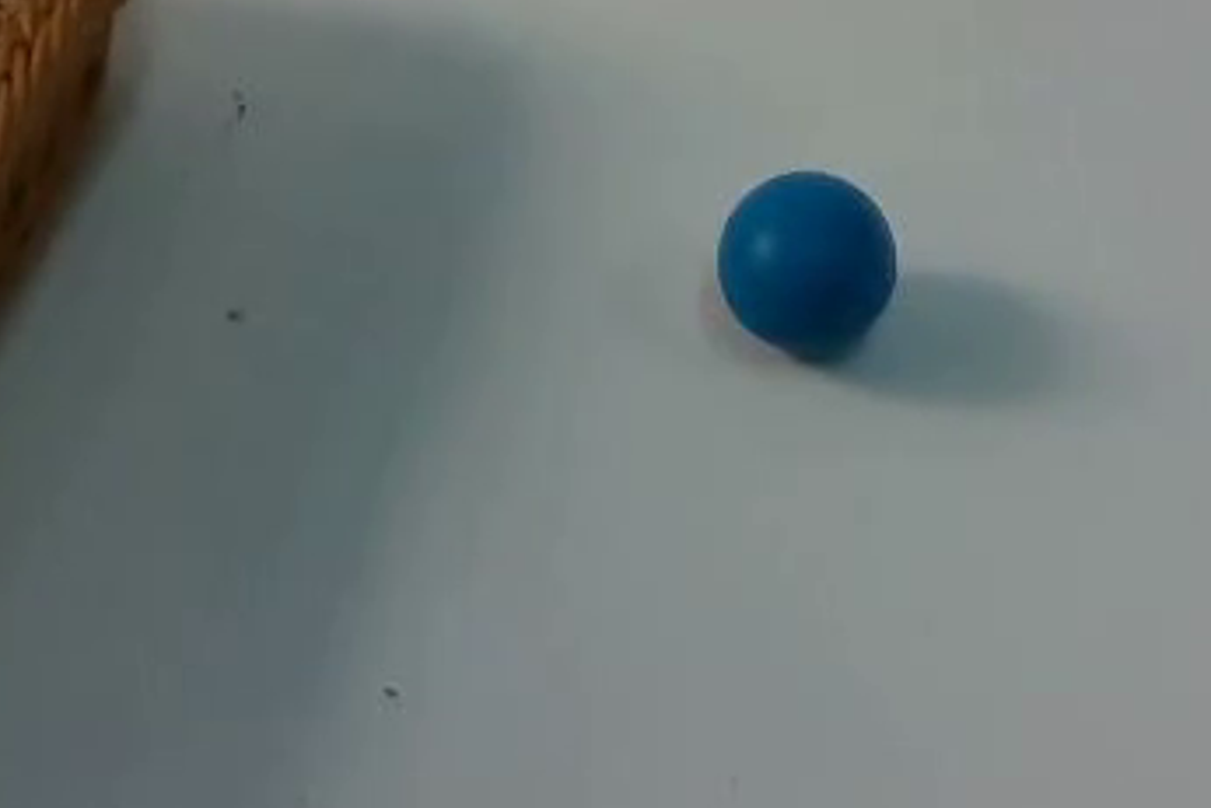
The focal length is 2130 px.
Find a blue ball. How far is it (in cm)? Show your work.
Location: (810, 264)
Endpoints: (756, 338), (857, 187)
Size in pixels = sqrt((857 - 756)^2 + (338 - 187)^2) = 182 px
Physical size: about 4.2 cm
Depth = focal length * physical size / size in pixels = 2130 * 4.2 / 182 = 49.2 cm
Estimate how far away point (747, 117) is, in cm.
56.2
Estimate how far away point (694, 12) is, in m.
0.589
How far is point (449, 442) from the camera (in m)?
0.492
